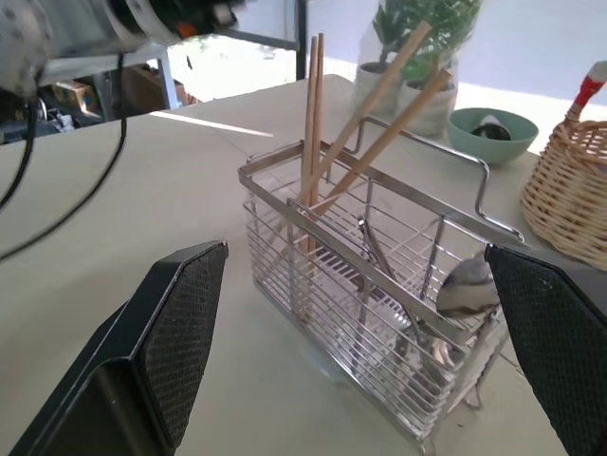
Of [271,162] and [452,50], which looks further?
[452,50]

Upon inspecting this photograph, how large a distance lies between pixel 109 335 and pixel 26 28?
26.7 cm

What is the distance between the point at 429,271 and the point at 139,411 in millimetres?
264

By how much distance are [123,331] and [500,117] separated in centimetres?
67.9

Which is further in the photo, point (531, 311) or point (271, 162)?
point (271, 162)

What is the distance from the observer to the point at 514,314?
8.8 cm

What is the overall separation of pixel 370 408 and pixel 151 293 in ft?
0.823

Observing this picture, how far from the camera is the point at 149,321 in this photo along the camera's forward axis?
0.204 feet

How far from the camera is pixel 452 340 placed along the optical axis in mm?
181

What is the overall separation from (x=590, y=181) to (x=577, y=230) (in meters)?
0.050

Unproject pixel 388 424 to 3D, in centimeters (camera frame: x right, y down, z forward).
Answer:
(6.3, 14.0, 26.5)

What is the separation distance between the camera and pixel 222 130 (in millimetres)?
670

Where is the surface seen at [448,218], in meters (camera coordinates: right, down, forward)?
(0.093, -0.006, 0.236)

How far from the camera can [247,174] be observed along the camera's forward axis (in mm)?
286

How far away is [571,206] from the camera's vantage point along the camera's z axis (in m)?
0.373

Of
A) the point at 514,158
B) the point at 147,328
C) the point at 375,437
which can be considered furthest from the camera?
the point at 514,158

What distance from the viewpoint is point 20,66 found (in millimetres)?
247

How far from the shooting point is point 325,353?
0.311m

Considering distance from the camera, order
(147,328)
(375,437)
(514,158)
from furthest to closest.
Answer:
(514,158)
(375,437)
(147,328)

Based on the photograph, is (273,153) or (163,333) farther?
(273,153)

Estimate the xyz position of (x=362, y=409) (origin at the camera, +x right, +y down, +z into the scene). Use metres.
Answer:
(0.046, 0.134, 0.273)

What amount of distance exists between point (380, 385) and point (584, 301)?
243 millimetres

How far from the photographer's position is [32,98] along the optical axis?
270 mm
